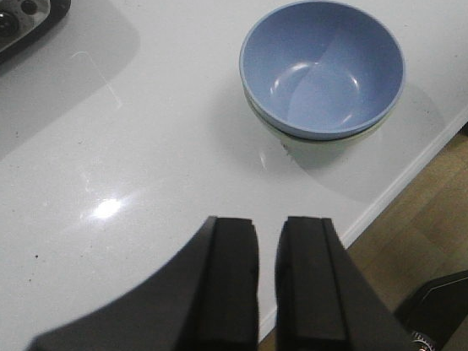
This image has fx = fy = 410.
Prompt: In this image, is the blue bowl narrower than 6cm?
[A] Yes
[B] No
Response: B

Prompt: Say the depth of the blue bowl.
[A] 72.6cm
[B] 39.5cm
Response: B

